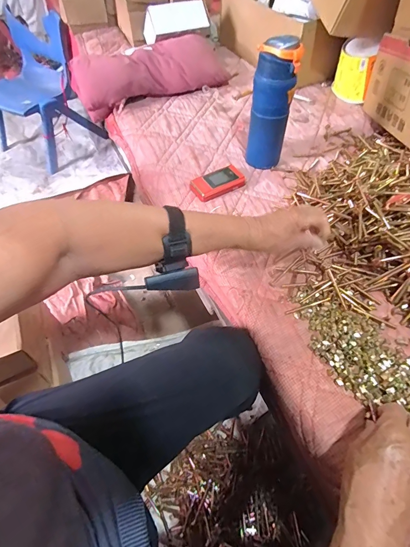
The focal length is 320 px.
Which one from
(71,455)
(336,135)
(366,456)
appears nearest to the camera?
(366,456)

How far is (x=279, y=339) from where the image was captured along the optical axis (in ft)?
1.470

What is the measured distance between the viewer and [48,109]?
4.071ft

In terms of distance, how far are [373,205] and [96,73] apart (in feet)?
2.322

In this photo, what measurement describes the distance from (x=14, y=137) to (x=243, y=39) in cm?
112.5

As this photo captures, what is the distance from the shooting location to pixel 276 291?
0.495 m

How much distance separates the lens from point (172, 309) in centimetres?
102.6

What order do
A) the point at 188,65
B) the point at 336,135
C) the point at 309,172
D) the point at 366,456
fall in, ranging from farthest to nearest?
1. the point at 188,65
2. the point at 336,135
3. the point at 309,172
4. the point at 366,456

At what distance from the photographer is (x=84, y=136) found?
1.476 m

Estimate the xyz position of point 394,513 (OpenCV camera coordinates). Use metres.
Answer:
(0.164, 0.207, 0.278)

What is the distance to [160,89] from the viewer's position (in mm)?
808

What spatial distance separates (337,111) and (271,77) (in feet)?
1.156

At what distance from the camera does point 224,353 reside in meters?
0.426

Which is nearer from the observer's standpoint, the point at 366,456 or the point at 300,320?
the point at 366,456

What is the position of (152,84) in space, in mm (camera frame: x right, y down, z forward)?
(-131, -475, 794)

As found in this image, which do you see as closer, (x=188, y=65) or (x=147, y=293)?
(x=188, y=65)

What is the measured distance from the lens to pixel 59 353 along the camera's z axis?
0.822 meters

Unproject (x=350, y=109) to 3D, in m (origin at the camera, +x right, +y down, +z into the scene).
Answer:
(0.376, -0.424, 0.800)

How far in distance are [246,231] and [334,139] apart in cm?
46.5

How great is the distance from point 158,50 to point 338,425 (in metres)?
0.962

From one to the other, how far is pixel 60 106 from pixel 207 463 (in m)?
1.368

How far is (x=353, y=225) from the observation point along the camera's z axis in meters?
0.521
